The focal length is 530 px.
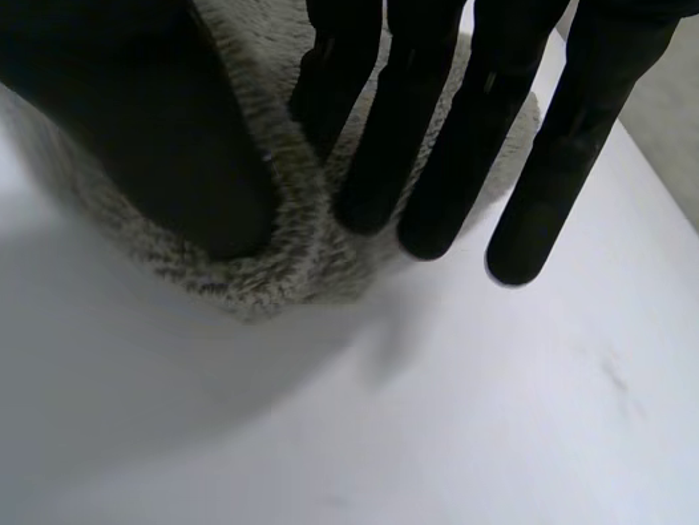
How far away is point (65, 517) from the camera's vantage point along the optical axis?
0.345ft

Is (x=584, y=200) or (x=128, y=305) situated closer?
(x=128, y=305)

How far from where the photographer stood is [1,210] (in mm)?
127

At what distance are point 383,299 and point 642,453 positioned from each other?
0.17 metres

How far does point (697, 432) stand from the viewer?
309mm

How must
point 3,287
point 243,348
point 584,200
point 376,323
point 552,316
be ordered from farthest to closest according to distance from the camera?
point 584,200 > point 552,316 > point 376,323 > point 243,348 > point 3,287

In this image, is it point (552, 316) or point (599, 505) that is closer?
point (599, 505)

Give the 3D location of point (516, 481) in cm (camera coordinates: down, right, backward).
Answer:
(8.2, 6.2, -19.2)

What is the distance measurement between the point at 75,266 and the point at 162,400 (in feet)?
0.13

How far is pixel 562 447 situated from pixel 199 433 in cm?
16.1

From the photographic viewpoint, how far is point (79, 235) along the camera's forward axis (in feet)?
0.45

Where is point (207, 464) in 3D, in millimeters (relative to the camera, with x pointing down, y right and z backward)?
(50, -35, -128)

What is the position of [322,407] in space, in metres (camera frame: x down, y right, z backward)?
(0.044, -0.008, -0.156)

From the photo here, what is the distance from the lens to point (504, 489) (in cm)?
18.7

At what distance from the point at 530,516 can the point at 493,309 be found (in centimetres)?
8.7

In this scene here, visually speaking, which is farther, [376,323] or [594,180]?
[594,180]

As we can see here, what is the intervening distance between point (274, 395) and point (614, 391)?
0.665 ft

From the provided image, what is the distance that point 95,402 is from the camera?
119 mm

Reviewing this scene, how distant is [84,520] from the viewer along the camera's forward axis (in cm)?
10.7

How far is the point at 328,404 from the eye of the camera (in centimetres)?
15.8

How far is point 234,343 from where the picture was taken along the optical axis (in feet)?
0.49

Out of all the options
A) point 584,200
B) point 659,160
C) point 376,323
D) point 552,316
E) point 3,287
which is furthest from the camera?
point 659,160

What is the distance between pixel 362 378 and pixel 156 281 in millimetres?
72
